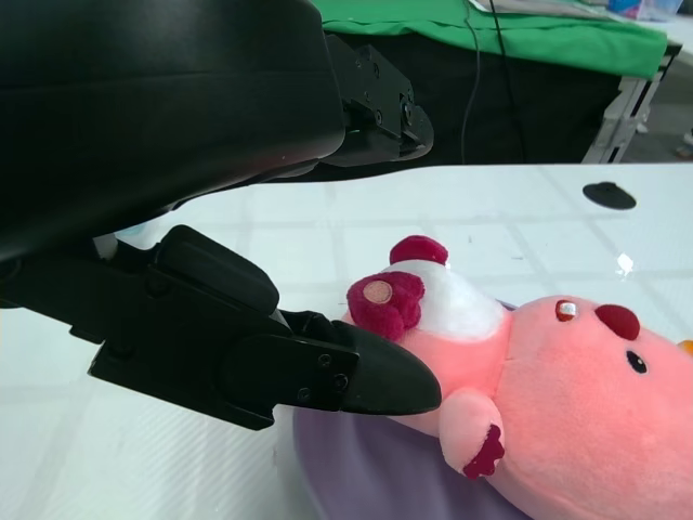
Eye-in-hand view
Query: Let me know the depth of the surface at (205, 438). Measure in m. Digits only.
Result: 0.257
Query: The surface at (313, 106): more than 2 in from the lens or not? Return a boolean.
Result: True
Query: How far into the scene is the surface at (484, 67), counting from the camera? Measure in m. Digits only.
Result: 0.729
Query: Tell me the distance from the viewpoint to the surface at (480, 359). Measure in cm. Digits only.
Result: 19.8
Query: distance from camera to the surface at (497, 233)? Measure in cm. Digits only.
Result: 43.9
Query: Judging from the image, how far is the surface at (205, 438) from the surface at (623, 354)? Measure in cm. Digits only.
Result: 22.9
